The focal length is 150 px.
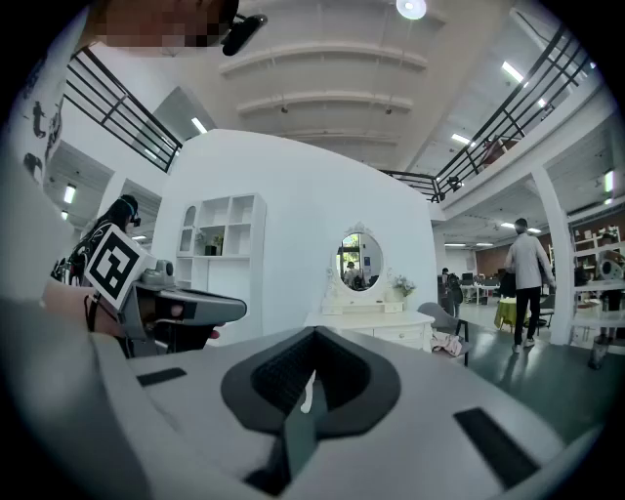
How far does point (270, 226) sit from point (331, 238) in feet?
2.153

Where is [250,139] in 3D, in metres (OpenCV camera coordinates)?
(-0.910, -1.632, 1.697)

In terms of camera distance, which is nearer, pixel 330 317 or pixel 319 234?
pixel 330 317

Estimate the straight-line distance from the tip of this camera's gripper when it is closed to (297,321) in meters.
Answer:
1.397

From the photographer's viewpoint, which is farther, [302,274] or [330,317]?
[302,274]

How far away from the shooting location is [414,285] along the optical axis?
1.144 m

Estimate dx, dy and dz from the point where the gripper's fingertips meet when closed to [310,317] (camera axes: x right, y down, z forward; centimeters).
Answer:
(-2.6, 47.9, 103.9)

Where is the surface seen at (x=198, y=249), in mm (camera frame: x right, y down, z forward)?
(-1221, -37, 1322)

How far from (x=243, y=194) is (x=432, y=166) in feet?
19.698

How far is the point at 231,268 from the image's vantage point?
146.5 centimetres

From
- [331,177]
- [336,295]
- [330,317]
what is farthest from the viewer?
[331,177]

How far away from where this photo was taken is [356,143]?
400.2 centimetres

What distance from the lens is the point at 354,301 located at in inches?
51.17

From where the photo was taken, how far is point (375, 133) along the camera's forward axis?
3632 millimetres

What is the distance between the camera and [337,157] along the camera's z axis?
153.0cm

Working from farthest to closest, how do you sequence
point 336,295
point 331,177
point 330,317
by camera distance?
1. point 331,177
2. point 336,295
3. point 330,317

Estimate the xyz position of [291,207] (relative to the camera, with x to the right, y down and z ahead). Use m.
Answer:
(-0.238, -0.480, 1.499)

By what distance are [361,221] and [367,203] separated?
0.690ft

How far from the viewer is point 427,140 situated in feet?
9.240

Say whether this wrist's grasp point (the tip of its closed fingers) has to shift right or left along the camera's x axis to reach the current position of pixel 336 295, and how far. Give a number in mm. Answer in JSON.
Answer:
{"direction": "right", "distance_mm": 214}

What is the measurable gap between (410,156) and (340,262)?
478.6 centimetres

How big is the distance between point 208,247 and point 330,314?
1.390m

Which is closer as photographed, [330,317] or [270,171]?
[330,317]

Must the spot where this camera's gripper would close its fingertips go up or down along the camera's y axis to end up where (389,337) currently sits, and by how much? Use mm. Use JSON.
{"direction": "down", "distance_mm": 539}

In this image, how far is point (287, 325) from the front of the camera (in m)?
1.356

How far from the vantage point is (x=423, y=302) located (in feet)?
4.121

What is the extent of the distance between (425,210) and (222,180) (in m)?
2.522
